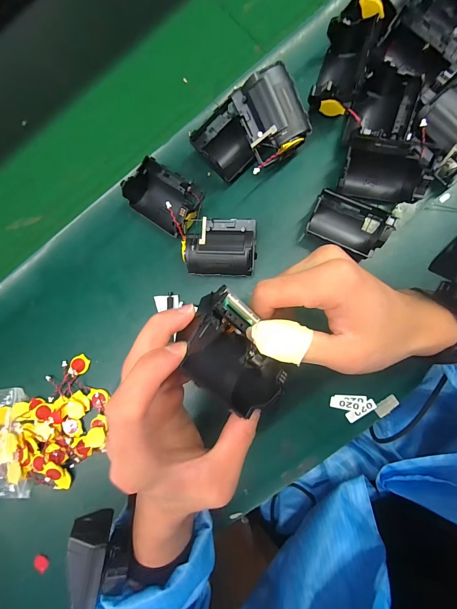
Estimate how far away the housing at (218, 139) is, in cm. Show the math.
Edges: (208, 118), (251, 166)
Real size ≈ 6.5 cm
Apparent size = √((251 - 208)² + (166 - 118)²) = 64 px
Focal length ≈ 290 px
Distance = focal length × real size / apparent size = 290 × 6.5 / 64 = 29.5 cm
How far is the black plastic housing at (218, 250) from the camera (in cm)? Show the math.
Edges: (181, 246), (255, 246)
Real size ≈ 7.4 cm
Apparent size = 255 - 181 = 74 px
Distance = focal length × real size / apparent size = 290 × 7.4 / 74 = 29.0 cm
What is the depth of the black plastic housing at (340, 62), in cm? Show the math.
Edges: (376, 16), (341, 106)
Real size ≈ 9.1 cm
Apparent size = √((376 - 341)² + (106 - 16)²) = 97 px
Distance = focal length × real size / apparent size = 290 × 9.1 / 97 = 27.2 cm
